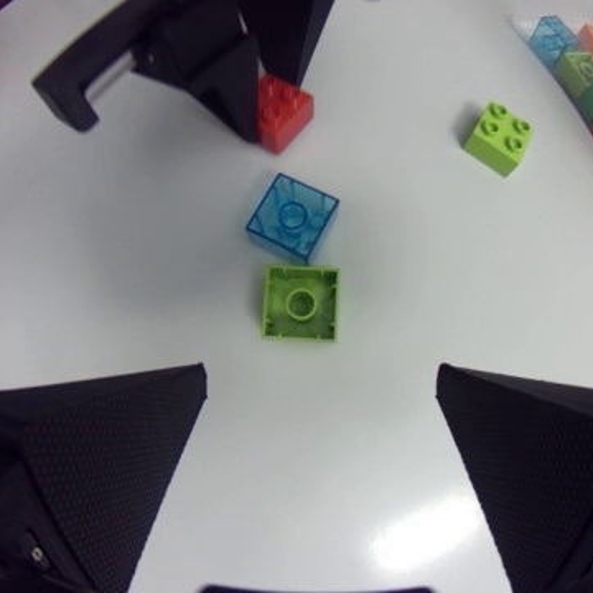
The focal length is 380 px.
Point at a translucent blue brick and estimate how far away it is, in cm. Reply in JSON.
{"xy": [292, 219], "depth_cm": 17.0}
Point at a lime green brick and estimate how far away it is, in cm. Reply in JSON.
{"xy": [577, 68], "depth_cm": 19.0}
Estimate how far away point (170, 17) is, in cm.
8.7
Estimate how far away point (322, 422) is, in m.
0.166
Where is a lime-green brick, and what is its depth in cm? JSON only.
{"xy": [499, 137], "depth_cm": 18.1}
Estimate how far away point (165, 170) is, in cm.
19.1
